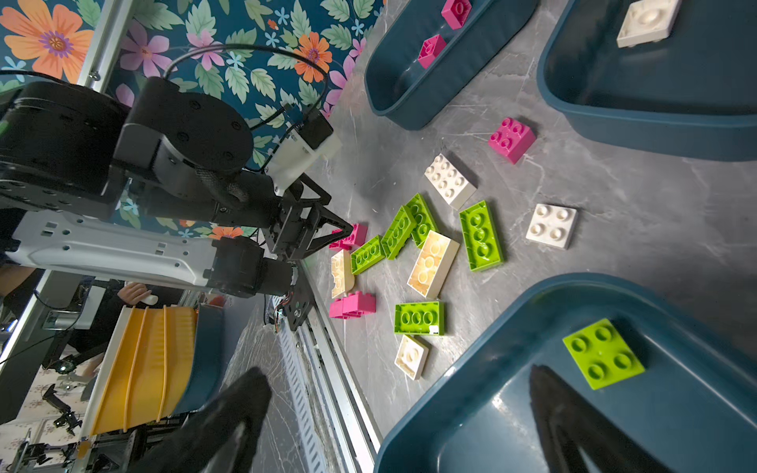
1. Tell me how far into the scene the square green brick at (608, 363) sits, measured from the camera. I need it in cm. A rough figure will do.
17 cm
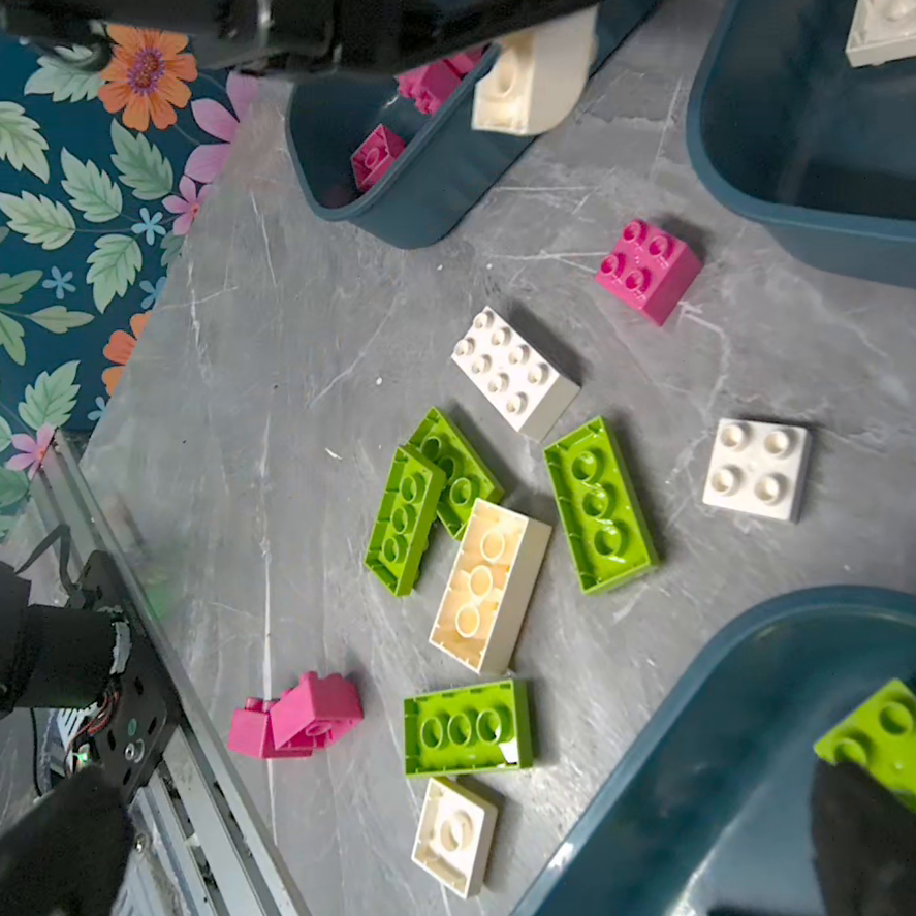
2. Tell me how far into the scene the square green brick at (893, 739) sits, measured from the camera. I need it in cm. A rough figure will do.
19 cm
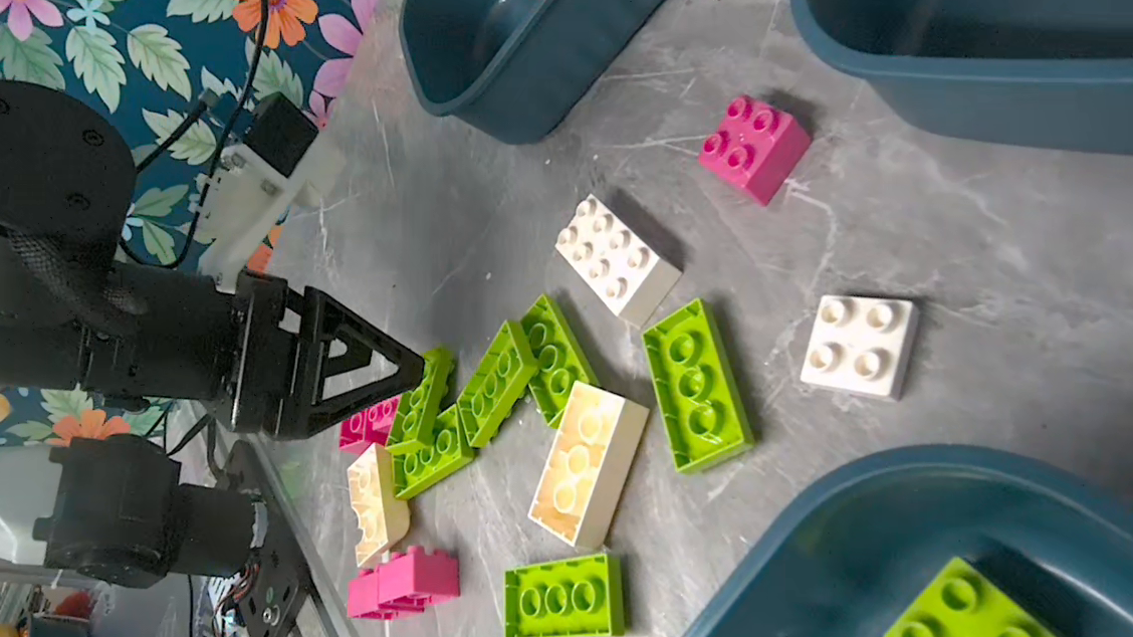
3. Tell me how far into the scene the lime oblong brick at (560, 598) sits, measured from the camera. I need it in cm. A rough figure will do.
31 cm
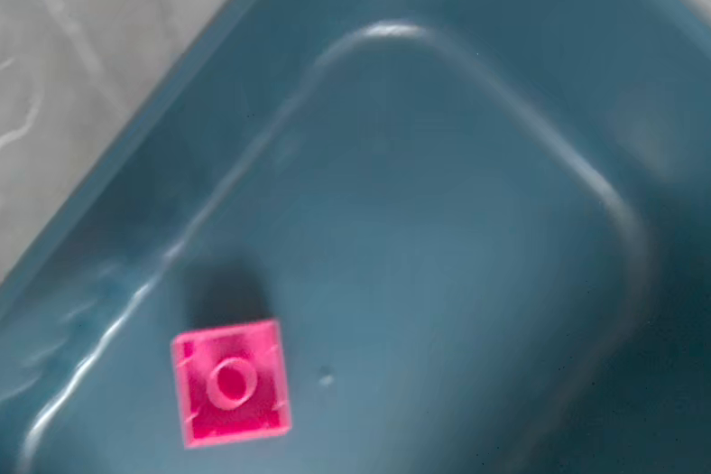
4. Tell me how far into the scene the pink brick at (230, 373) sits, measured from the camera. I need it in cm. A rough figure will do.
19 cm
